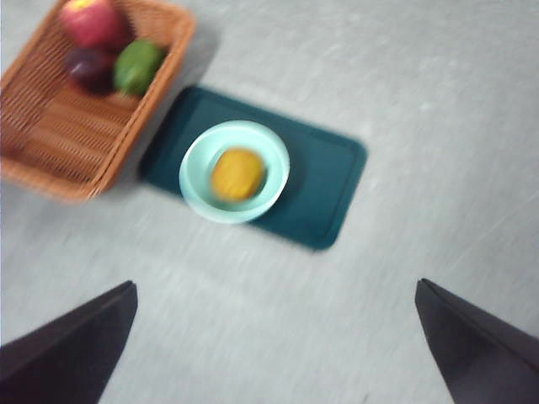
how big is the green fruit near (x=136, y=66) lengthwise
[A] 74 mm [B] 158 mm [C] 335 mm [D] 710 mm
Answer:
A
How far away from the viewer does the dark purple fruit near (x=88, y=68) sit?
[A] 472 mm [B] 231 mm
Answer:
A
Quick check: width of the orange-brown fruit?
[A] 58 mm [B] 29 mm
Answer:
A
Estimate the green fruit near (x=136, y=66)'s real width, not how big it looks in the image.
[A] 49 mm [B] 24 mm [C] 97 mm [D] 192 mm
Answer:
A
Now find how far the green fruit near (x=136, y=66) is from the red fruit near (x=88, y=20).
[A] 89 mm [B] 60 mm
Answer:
A
